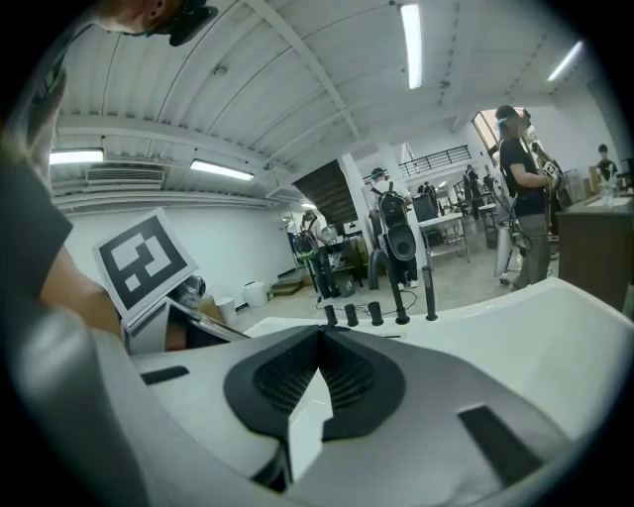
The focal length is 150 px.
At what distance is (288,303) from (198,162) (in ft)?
8.882

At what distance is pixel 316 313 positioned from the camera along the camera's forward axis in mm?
2052

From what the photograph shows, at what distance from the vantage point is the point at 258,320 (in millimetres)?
2290

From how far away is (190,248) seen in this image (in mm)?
2367

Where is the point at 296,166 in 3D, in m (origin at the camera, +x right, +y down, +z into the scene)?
(-0.475, -1.820, 3.056)

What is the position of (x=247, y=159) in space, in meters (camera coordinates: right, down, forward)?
(-1.188, -1.491, 2.151)

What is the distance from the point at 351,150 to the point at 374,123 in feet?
2.273

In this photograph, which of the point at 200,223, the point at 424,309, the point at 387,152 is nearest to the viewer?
the point at 424,309

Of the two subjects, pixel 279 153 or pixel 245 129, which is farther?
pixel 279 153

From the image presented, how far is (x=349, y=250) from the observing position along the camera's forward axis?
253.8 centimetres

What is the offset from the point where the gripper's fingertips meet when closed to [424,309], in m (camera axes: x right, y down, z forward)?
(1.082, 0.561, 1.158)

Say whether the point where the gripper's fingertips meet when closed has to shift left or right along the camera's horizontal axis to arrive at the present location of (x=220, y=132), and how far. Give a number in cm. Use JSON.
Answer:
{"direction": "left", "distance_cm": 133.6}

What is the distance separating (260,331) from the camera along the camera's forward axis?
2.400 feet

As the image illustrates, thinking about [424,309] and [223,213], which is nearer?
[424,309]

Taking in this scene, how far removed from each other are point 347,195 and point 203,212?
355.6 centimetres

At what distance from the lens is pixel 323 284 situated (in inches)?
91.47

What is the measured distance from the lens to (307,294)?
2893 mm

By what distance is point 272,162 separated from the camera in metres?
2.558

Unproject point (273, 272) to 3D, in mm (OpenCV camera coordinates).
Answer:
(-1239, 673, 4063)

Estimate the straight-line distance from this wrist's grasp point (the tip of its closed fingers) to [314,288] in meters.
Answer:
2.852

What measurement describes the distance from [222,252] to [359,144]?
3.544 m

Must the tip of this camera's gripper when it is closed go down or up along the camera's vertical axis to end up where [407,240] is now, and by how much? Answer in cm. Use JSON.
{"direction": "up", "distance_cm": 15.5}

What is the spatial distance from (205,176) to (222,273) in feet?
6.504

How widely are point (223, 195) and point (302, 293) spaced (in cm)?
265.9

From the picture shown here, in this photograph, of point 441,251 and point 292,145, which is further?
point 292,145

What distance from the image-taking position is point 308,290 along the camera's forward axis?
10.210 feet

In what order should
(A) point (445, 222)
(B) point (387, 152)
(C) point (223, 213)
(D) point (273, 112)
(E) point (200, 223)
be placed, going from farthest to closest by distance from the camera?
(C) point (223, 213)
(E) point (200, 223)
(B) point (387, 152)
(A) point (445, 222)
(D) point (273, 112)
